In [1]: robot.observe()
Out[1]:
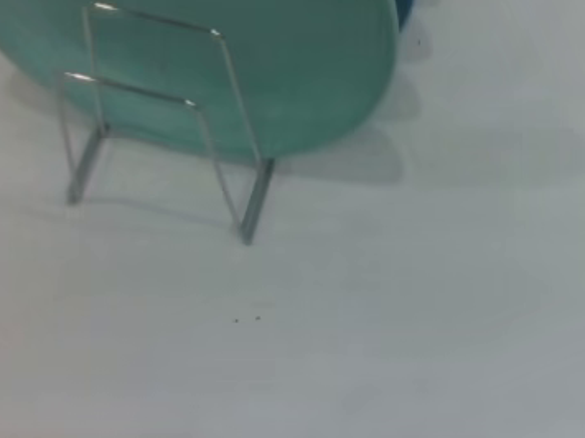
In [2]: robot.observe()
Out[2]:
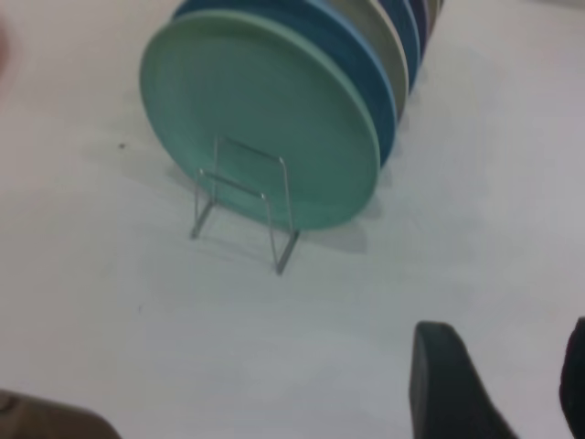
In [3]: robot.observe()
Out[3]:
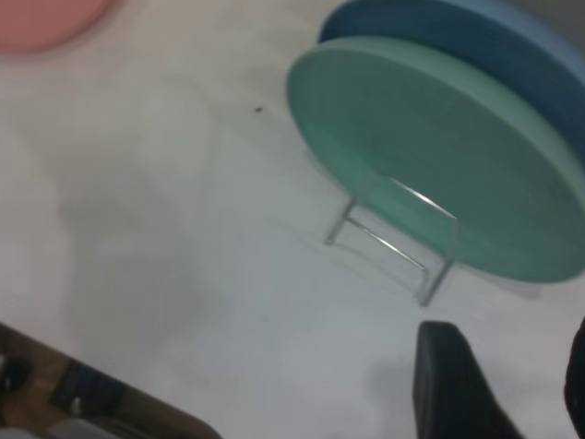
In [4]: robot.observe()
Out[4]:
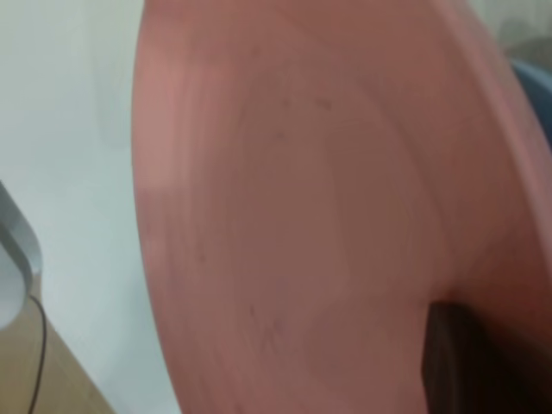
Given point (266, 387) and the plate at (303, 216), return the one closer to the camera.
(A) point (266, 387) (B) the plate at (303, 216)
(B)

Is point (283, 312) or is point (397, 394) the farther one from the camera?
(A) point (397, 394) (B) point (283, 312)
(B)

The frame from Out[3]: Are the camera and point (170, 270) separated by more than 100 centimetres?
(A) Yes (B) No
(B)

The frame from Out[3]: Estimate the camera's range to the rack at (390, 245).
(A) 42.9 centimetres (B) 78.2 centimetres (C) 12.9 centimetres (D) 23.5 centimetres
(A)

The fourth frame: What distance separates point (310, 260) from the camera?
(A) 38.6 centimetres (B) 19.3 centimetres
(B)

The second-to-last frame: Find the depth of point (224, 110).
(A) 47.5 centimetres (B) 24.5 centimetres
(A)

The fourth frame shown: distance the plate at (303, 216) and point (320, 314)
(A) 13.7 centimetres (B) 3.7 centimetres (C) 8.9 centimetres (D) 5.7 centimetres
(B)

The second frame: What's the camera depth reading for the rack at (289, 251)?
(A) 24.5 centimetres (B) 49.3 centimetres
(B)

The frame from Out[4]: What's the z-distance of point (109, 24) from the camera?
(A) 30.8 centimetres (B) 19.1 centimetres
(A)

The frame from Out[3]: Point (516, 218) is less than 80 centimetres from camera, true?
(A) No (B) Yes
(B)

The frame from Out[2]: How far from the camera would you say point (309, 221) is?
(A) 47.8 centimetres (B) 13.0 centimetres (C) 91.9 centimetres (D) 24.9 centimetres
(A)

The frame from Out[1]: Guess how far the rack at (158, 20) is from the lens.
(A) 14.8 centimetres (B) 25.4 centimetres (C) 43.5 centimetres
(C)

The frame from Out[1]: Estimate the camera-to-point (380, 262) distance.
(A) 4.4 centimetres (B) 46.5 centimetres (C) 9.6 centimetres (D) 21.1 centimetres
(B)

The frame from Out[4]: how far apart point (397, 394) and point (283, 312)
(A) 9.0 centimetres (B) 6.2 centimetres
(B)

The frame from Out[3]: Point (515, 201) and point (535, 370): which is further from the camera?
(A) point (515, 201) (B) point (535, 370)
(B)

